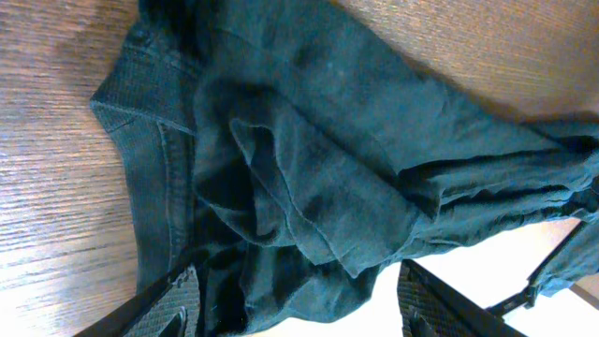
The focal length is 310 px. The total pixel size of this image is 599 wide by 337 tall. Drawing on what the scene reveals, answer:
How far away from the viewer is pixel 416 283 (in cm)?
8.1

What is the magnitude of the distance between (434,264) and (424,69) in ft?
0.75

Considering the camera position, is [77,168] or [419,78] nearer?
[77,168]

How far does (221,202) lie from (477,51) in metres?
0.16

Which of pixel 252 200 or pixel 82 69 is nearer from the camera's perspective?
pixel 82 69

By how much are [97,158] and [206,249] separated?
59 millimetres

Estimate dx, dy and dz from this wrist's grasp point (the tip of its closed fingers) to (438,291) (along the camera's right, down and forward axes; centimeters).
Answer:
(3.3, -0.5, -2.4)

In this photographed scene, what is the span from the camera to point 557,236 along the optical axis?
0.51 metres

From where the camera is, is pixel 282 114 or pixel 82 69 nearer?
pixel 82 69

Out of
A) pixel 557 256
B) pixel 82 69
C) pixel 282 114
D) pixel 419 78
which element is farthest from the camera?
pixel 557 256

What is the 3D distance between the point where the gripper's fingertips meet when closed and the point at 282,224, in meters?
0.04

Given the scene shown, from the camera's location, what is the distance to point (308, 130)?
0.13 meters

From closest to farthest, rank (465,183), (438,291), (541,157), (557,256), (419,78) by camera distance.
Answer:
(438,291), (419,78), (465,183), (541,157), (557,256)

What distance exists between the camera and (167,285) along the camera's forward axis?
0.07 m

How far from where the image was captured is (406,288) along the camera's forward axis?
0.09 meters

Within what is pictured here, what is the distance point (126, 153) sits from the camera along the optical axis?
11.1 centimetres

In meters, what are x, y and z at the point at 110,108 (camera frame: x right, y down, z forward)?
(-0.062, -0.020, 0.099)

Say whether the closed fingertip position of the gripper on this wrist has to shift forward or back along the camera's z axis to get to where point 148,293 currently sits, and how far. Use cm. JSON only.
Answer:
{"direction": "back", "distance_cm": 2.4}

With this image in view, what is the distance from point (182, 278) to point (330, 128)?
0.298 ft

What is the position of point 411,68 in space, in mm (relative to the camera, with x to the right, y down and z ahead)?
(55, -50, 150)

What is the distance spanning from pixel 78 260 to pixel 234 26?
115 millimetres

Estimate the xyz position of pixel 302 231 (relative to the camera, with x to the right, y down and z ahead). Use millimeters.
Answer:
(1, 28, 137)

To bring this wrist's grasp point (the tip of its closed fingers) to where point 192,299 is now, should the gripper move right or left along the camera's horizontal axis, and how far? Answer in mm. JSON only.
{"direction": "left", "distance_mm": 31}

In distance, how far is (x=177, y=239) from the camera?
0.13m

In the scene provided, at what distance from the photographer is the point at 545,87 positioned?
0.743ft

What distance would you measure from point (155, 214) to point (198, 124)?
0.04 meters

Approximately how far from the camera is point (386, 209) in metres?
0.16
